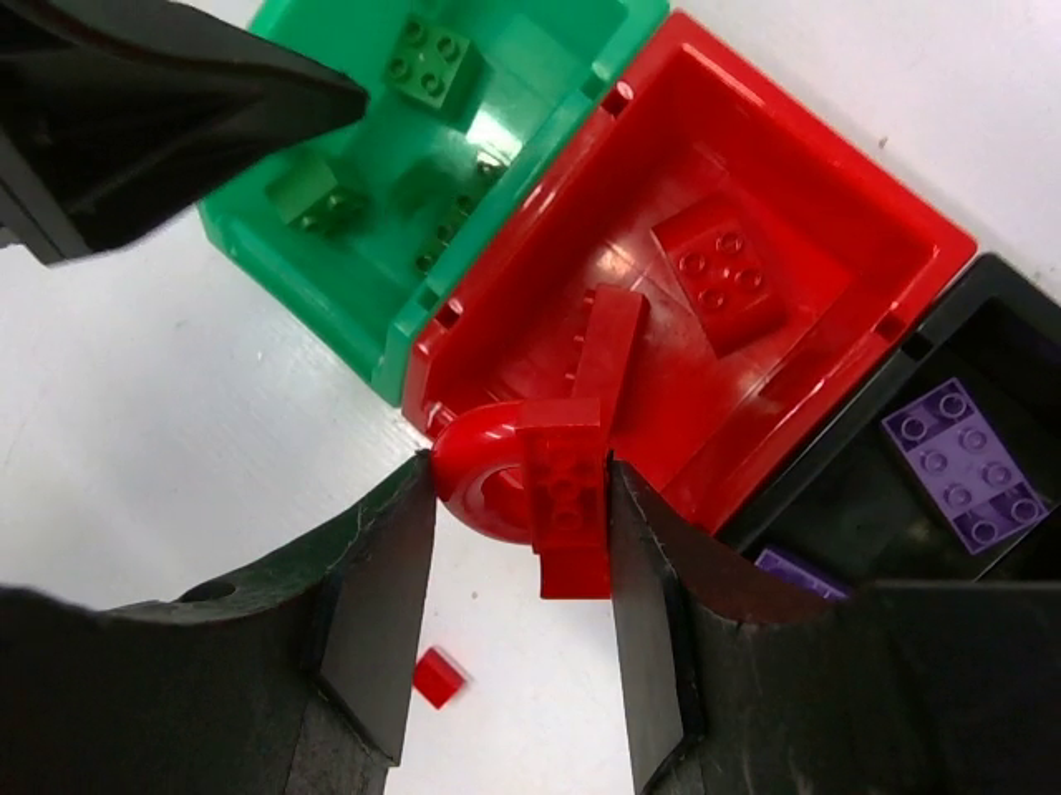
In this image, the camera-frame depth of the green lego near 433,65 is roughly 11.0 in.
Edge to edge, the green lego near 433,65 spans 1.5 in.
